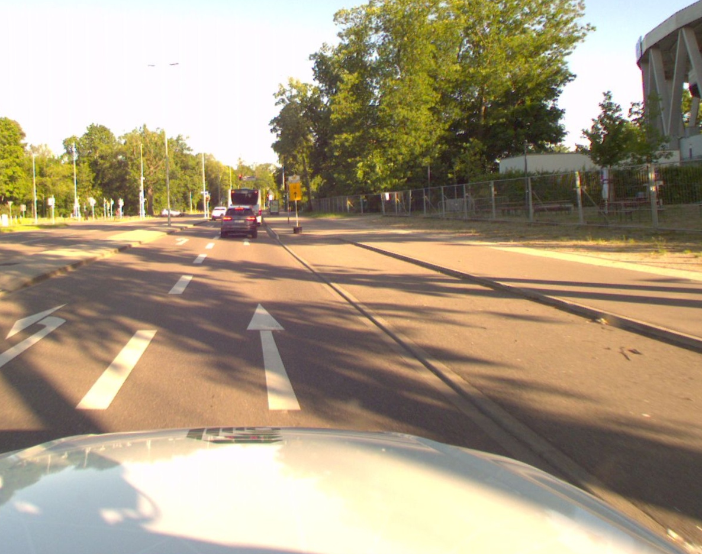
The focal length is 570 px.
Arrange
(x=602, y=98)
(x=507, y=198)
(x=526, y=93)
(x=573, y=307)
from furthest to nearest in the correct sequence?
1. (x=526, y=93)
2. (x=507, y=198)
3. (x=602, y=98)
4. (x=573, y=307)

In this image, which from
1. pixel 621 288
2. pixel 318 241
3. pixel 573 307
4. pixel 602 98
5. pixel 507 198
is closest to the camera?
pixel 573 307

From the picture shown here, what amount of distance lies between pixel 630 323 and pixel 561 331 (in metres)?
0.76

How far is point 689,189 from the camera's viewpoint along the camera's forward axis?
42119mm

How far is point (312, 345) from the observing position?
6649 mm

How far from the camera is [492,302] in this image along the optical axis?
916cm

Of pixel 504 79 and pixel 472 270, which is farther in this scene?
pixel 504 79

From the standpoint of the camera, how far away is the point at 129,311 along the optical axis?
8317mm

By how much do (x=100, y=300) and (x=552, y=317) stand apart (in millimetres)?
6759

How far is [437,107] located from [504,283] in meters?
52.9

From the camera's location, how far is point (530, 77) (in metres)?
61.7

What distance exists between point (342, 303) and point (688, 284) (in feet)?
16.1

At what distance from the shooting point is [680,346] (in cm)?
645

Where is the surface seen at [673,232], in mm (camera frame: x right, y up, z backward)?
(8543, 1338, -18089)

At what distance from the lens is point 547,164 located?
41.8 m

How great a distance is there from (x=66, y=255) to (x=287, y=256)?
702cm

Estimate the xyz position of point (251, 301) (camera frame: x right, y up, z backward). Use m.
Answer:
(-1.72, -0.41, -9.67)

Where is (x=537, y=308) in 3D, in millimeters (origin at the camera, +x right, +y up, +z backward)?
(2365, -367, -8525)

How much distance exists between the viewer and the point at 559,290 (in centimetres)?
938

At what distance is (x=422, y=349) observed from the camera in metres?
6.61

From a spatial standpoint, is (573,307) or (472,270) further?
(472,270)

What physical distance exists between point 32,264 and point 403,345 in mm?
11017

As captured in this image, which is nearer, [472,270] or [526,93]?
[472,270]
